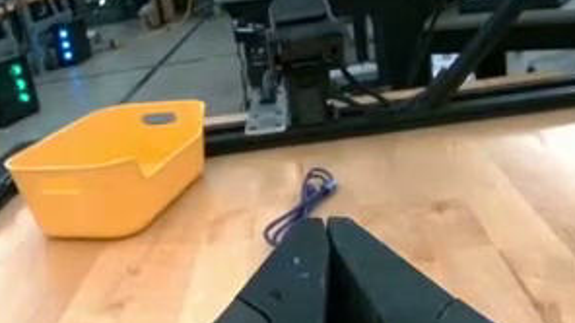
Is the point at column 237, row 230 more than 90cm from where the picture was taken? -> No
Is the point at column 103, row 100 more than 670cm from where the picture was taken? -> No
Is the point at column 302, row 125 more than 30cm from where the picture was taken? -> Yes
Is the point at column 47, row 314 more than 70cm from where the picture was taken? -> No
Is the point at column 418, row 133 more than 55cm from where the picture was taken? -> Yes
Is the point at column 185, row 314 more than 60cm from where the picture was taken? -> No
